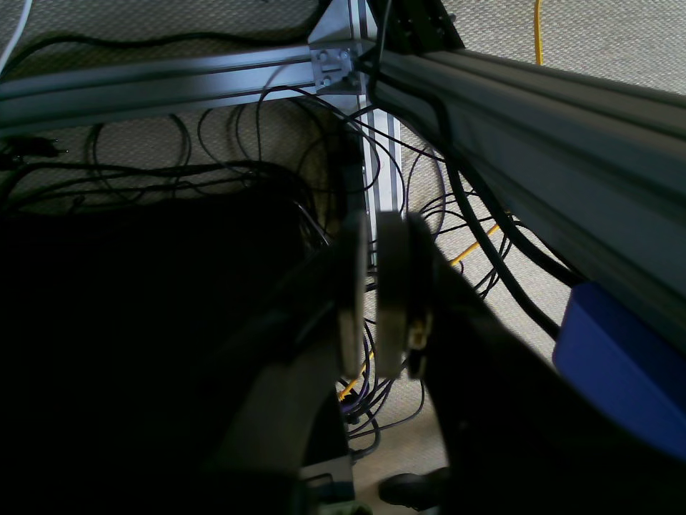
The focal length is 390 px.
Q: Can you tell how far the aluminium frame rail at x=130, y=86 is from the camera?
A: Somewhere near 47.5 cm.
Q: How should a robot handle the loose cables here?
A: Move them gently, without snagging or pulling.
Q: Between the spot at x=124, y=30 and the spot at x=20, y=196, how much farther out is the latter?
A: The gap is 7.4 cm.
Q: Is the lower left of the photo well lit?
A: No, the lower left is almost completely black.
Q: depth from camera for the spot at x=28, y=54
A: It's 46.2 cm away.
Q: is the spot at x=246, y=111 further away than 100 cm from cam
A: No
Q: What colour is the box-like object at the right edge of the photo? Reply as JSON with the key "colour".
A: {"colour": "blue"}
